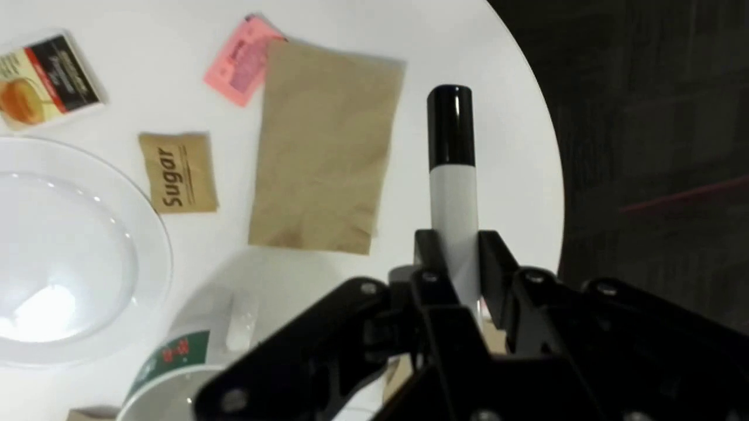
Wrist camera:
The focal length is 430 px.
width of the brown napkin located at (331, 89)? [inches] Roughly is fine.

4 in.

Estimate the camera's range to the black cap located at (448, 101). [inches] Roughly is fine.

7 in.

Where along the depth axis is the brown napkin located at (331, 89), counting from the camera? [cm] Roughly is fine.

34 cm.

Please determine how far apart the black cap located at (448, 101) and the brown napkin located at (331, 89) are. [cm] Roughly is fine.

19 cm.

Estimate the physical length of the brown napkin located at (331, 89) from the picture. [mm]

164 mm.

